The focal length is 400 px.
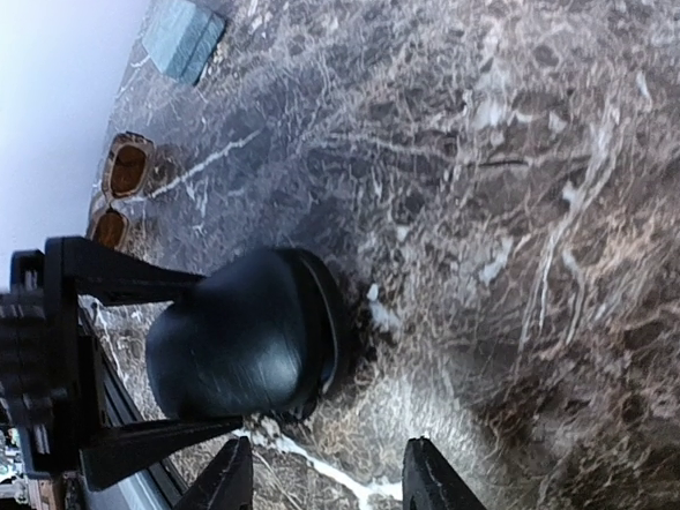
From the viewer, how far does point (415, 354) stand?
5.12 inches

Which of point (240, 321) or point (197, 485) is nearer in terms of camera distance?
point (197, 485)

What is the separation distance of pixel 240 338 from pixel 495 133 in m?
0.12

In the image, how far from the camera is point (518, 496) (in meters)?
0.10

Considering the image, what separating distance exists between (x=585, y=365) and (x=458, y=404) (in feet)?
0.14

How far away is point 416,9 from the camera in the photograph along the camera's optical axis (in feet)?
0.48

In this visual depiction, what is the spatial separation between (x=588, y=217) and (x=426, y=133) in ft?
0.22

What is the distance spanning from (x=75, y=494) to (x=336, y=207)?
2.333ft

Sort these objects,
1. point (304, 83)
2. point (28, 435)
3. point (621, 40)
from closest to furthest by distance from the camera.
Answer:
point (621, 40) < point (28, 435) < point (304, 83)

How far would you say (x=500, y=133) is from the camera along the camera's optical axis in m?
0.12

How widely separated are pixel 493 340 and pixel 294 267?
0.07m

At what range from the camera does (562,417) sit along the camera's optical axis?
0.304 ft

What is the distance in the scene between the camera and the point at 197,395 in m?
0.16

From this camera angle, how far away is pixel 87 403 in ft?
0.53

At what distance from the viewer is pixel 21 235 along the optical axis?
1.812ft

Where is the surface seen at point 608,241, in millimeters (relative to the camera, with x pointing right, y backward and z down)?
(73, -91, -4)

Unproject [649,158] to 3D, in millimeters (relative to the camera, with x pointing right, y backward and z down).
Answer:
(85, -84, -26)

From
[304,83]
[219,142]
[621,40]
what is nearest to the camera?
[621,40]

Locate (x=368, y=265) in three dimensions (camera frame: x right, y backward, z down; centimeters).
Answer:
(1.1, -14.9, 0.4)

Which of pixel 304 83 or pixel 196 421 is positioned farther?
pixel 304 83

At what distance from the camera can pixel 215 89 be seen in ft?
0.89

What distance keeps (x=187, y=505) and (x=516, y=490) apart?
0.09 m

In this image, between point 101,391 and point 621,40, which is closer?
point 621,40
